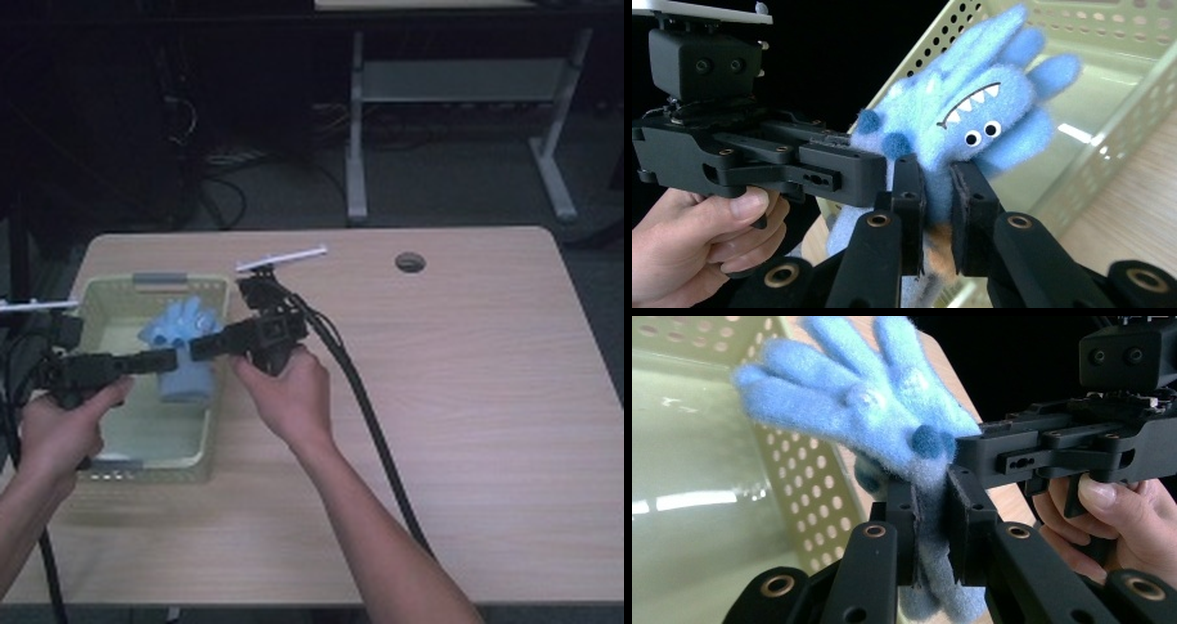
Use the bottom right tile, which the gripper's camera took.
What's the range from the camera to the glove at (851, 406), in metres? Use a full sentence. The distance from the camera to the glove at (851, 406) is 0.089 metres.
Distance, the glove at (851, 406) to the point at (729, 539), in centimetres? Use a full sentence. From the glove at (851, 406) to the point at (729, 539) it is 16.3 centimetres.
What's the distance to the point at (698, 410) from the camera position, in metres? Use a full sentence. From the viewpoint of this photo, the point at (698, 410) is 0.215 metres away.
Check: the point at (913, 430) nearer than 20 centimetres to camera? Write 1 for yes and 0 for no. 1
